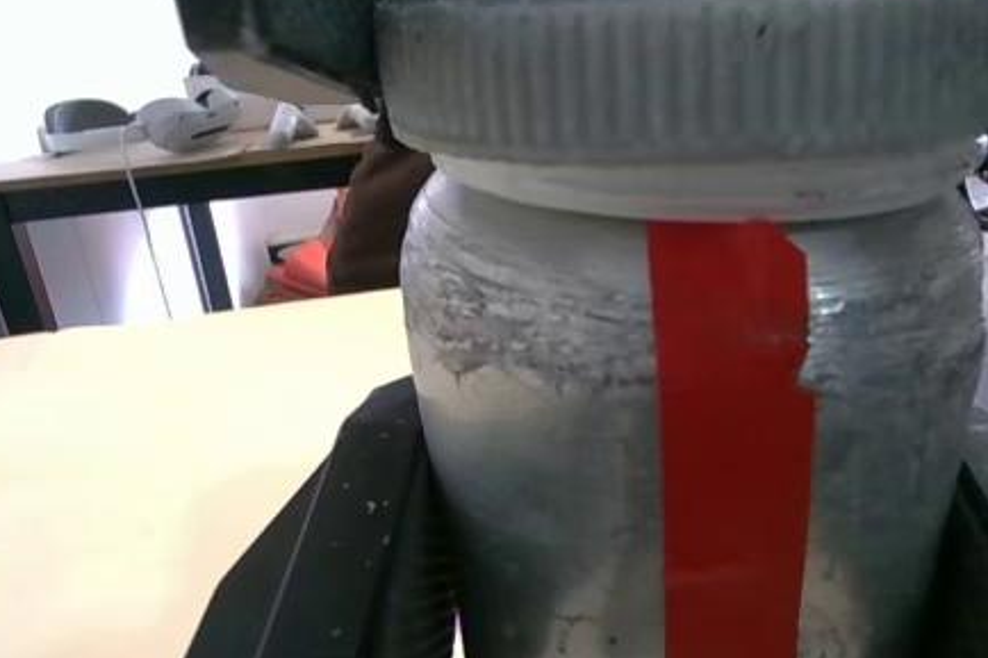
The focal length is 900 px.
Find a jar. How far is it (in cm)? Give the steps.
Position in the image: (706, 540)
Opposite edges: (422, 410), (966, 410)
Span in pixels = 966 - 422 = 544 px
Actual span ~ 4.1 cm
Depth = focal length * actual span / span in pixels = 900 * 4.1 / 544 = 6.8 cm
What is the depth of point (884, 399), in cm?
6.0
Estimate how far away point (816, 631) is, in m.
0.067
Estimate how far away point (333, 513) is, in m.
0.069
